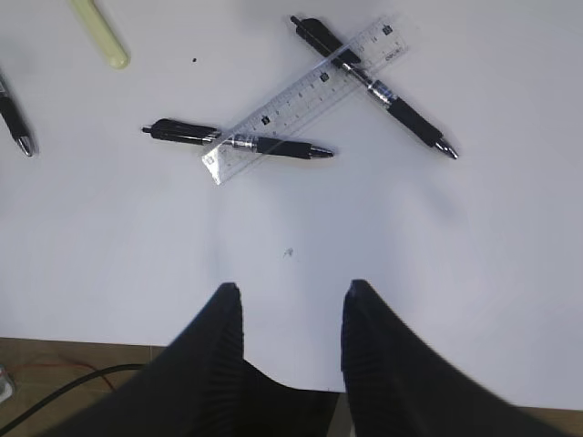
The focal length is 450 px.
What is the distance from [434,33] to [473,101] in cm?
5.1

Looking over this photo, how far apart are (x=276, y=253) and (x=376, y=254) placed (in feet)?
0.234

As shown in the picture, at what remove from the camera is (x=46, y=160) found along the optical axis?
1.212ft

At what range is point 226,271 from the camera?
1.090 feet

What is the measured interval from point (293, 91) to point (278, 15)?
2.37 inches

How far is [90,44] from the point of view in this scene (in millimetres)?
358

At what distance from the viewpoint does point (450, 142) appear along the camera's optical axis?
0.955 ft

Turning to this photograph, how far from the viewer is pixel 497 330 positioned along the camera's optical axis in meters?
0.287

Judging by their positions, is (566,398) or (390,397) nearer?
(390,397)

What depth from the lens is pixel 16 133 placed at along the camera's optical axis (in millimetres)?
364

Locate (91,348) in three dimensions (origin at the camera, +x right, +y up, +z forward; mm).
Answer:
(-544, -395, 1215)

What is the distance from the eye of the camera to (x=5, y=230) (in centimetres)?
38.1

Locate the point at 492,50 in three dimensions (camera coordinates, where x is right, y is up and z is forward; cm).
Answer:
(12.6, 9.5, 28.4)

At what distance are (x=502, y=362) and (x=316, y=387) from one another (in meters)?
0.124

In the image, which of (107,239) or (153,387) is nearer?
(153,387)

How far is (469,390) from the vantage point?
0.071 m

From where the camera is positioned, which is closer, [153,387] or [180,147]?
[153,387]

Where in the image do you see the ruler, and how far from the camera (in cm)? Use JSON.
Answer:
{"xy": [310, 86], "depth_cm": 30.3}
